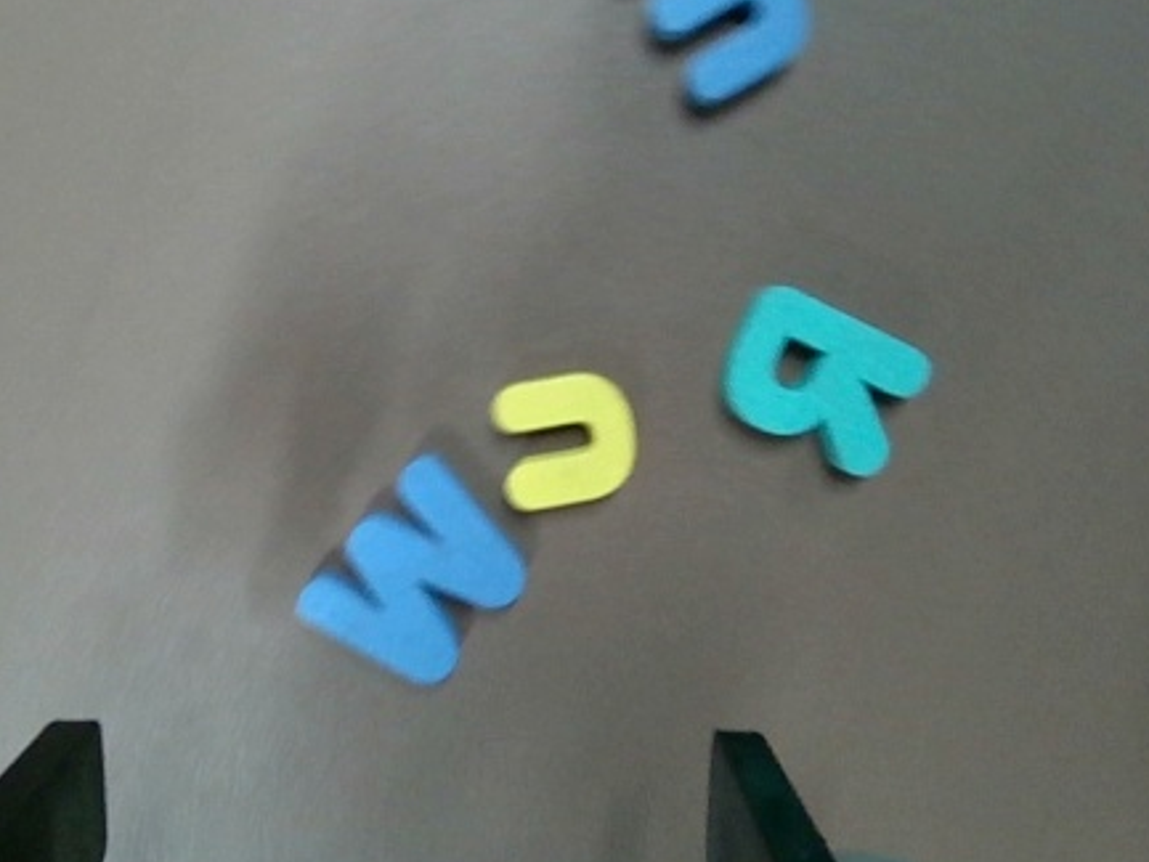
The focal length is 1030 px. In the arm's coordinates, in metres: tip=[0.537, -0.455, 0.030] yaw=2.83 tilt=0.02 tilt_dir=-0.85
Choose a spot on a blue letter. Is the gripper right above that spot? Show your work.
Blue letter: at (386, 614)
Where the gripper would land: (423, 694)
Offset right in the picture ≈ -0.006 m
Offset up in the picture ≈ 0.019 m
Picture right, in the arm's axes = (cos(yaw), sin(yaw)) = (cos(2.83), sin(2.83)) = (-0.952, 0.307)
Picture up, in the arm's axes = (-sin(yaw), cos(yaw)) = (-0.307, -0.952)
Move = offset right * picture right + offset up * picture up = -0.006 * (-0.952, 0.307) + 0.019 * (-0.307, -0.952) = (0.000, -0.020) m
Target = tip + move = (0.537, -0.455) + (0.000, -0.020) = (0.537, -0.475) m
Length of the move = sqrt(0.000^2 + (-0.020)^2) = 0.02000 m
Lined up (within 0.02 m)? 0.02000 >= 0.02, so no
